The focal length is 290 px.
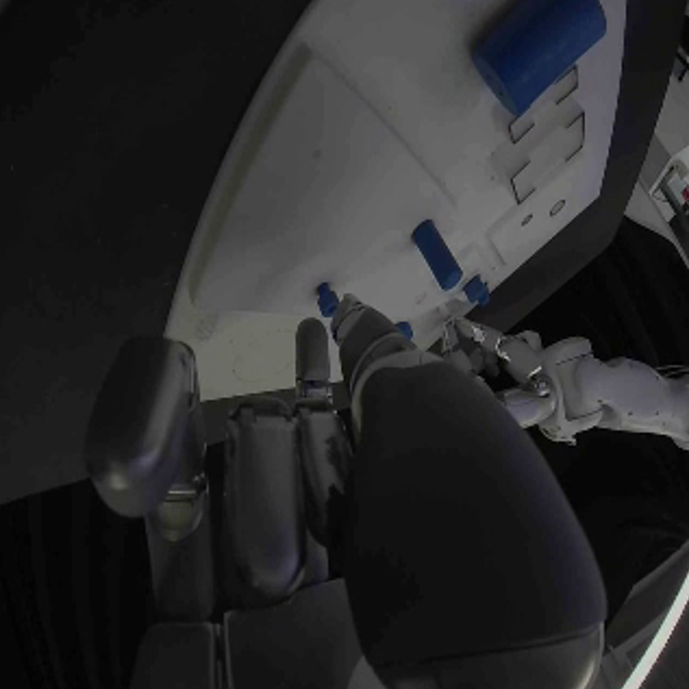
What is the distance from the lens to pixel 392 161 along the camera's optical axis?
0.135 m

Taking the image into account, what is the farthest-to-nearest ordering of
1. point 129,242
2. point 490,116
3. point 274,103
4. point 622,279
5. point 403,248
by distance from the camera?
point 622,279 → point 403,248 → point 490,116 → point 129,242 → point 274,103

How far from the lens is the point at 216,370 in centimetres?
21.4

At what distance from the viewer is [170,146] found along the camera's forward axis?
102 mm

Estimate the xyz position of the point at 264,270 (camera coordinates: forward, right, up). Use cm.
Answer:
(14.8, -4.1, 3.1)

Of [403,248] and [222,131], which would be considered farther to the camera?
[403,248]

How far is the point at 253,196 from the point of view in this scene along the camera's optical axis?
0.375ft

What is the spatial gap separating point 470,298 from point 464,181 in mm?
147

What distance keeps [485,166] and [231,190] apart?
0.550 feet

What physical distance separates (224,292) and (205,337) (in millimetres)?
51

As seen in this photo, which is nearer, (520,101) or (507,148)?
(520,101)

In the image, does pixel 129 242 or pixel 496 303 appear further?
pixel 496 303

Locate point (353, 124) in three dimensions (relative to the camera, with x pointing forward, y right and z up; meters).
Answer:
(0.111, 0.002, 0.073)

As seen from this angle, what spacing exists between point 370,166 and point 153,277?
4.62 inches

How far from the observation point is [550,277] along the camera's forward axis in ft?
1.678

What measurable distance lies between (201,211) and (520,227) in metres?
0.283

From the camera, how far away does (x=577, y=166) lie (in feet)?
0.679

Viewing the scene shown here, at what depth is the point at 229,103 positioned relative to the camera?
0.103m

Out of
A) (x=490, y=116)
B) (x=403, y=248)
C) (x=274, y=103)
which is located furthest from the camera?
(x=403, y=248)

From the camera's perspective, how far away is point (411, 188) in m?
0.155

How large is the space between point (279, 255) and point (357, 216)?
0.143ft

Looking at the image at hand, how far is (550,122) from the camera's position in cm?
14.4

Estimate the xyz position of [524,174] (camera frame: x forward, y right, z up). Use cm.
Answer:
(17.2, 12.2, 10.0)
